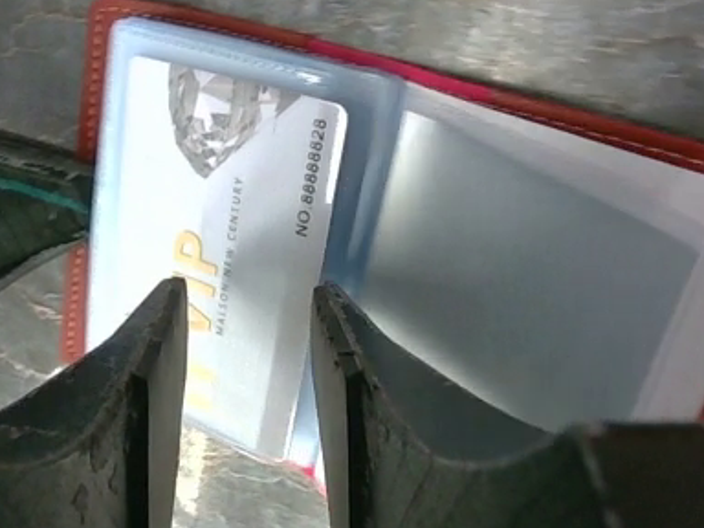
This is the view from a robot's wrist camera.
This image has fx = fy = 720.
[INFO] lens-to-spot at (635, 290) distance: 5.3 inches
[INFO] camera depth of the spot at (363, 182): 5.7 inches
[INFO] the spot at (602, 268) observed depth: 5.3 inches
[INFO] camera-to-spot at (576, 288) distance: 5.5 inches
